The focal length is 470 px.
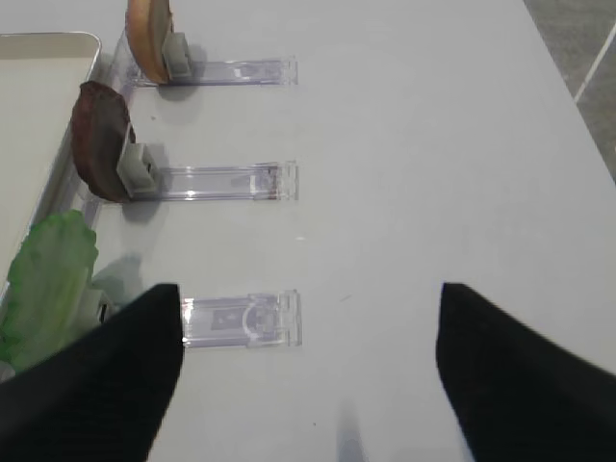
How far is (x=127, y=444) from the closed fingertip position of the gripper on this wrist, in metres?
0.051

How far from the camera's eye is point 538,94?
46.6cm

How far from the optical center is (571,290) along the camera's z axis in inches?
13.62

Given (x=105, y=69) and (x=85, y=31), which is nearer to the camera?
(x=105, y=69)

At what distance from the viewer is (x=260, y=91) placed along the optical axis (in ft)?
1.562

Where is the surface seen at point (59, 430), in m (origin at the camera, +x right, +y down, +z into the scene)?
(-0.034, 0.029, 0.065)

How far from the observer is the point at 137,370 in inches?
3.68

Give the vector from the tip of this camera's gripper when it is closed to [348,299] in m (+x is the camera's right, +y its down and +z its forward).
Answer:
(0.028, 0.036, 0.221)

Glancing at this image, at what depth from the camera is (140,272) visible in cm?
36.0

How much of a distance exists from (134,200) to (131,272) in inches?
2.73

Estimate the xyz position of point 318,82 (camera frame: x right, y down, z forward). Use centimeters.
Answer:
(0.7, -13.7, 48.4)

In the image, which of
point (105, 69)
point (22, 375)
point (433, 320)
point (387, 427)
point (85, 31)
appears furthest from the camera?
point (85, 31)

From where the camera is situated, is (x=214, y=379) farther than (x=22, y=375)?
Yes

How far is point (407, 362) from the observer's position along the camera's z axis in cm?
31.7

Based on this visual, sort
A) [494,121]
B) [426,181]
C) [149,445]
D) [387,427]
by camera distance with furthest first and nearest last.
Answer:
[494,121] > [426,181] > [387,427] > [149,445]

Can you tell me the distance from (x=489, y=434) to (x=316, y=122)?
38.2 centimetres

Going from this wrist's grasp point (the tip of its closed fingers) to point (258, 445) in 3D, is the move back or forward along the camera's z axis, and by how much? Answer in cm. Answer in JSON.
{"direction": "forward", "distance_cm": 16.7}

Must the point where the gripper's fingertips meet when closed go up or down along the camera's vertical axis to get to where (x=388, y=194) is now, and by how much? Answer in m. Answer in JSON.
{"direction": "up", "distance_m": 0.043}

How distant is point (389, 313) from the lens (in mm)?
337

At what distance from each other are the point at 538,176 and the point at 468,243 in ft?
0.322

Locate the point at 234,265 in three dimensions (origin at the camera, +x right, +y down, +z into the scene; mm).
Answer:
(-59, 38, 362)

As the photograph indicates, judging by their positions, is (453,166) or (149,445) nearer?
(149,445)

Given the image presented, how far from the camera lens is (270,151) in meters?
0.429

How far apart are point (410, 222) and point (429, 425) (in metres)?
0.153

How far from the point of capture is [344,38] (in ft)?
1.725

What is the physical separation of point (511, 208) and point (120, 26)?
0.469m

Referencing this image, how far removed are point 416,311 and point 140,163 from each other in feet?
0.786
